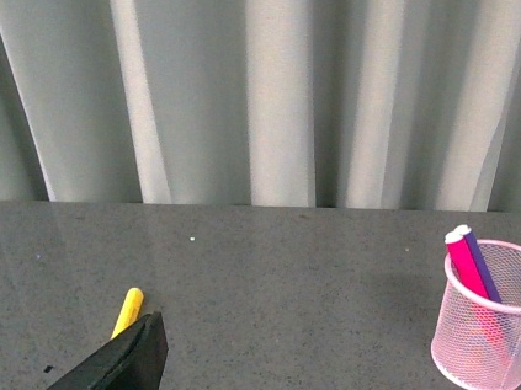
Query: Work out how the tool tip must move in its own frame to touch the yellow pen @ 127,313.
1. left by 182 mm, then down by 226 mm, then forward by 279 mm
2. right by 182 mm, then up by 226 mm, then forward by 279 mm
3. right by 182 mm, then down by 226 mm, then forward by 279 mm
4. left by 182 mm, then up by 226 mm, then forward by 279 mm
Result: 1
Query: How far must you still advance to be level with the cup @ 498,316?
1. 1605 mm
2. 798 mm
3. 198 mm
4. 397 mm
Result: 3
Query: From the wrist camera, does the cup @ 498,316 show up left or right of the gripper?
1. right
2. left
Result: 1
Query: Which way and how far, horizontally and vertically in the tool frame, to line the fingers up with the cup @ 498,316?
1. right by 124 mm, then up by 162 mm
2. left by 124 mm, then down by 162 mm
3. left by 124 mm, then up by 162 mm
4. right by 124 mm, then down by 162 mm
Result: 4
